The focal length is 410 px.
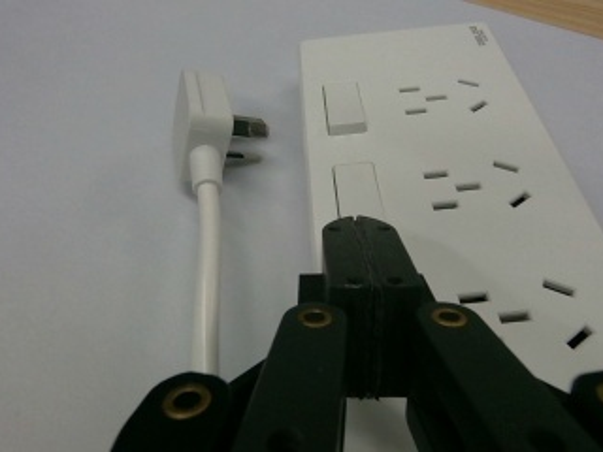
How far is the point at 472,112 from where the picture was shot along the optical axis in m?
0.148

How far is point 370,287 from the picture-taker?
0.250 ft

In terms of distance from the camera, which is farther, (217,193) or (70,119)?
(70,119)

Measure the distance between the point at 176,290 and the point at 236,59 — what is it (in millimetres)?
138

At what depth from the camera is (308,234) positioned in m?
0.156

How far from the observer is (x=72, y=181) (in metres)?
0.185

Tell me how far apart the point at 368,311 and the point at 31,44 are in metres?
0.281

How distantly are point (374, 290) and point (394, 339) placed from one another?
0.41 inches

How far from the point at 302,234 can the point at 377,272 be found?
0.078 metres

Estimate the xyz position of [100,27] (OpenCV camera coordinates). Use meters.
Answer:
(-0.124, -0.124, 0.259)

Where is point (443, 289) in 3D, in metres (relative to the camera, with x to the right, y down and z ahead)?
(0.039, 0.017, 0.111)

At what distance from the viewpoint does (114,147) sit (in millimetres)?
195

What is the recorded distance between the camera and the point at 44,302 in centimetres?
15.2

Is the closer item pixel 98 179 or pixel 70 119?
pixel 98 179

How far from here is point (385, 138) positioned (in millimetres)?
145

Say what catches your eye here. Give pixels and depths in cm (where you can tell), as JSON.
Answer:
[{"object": "white power strip", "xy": [487, 177], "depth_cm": 13.1}, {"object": "white cable", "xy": [206, 274]}]

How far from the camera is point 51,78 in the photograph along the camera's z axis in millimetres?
232

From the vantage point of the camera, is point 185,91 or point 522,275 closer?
point 522,275
